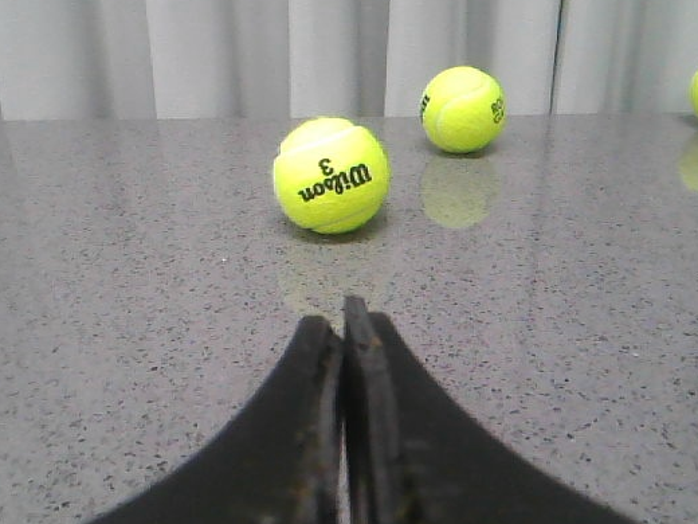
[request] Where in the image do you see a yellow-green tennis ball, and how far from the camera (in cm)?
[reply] (330, 175), 37 cm
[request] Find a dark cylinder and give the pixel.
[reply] Not in view
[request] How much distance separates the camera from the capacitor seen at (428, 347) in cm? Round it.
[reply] No capacitor visible
